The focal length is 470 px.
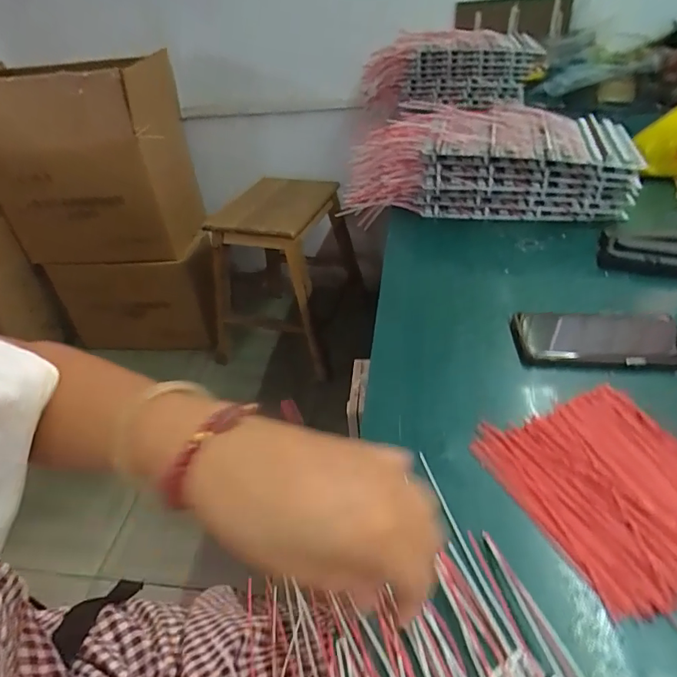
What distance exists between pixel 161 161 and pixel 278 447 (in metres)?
1.221

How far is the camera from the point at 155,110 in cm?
113.5

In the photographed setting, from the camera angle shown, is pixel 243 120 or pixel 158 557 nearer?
pixel 158 557

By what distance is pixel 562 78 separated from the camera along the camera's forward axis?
1027 mm

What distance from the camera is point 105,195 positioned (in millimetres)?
1265

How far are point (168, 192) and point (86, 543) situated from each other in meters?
0.922

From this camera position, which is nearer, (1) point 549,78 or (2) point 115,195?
(1) point 549,78

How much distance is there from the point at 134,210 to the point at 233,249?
371mm

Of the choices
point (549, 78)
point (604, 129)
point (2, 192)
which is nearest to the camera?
point (604, 129)

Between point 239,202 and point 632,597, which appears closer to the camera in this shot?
point 632,597

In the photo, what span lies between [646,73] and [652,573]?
1052 mm

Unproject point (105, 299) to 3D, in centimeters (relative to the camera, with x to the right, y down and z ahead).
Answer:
(-70.1, -11.8, 140.9)

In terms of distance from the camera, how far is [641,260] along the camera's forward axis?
1.792 feet

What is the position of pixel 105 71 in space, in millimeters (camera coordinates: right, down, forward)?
(-528, -606, 1062)

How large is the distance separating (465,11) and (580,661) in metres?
1.190

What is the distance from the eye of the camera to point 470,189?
0.677 meters

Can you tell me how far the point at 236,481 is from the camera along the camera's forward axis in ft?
0.679

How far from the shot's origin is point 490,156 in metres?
0.646

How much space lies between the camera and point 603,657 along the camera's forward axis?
0.876ft

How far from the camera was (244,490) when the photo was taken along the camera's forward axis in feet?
0.675

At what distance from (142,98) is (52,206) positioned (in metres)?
0.436

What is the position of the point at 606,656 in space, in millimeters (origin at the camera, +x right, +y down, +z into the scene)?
(153, 182, 268)

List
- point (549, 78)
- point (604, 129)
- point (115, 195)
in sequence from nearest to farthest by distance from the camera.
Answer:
point (604, 129) → point (549, 78) → point (115, 195)
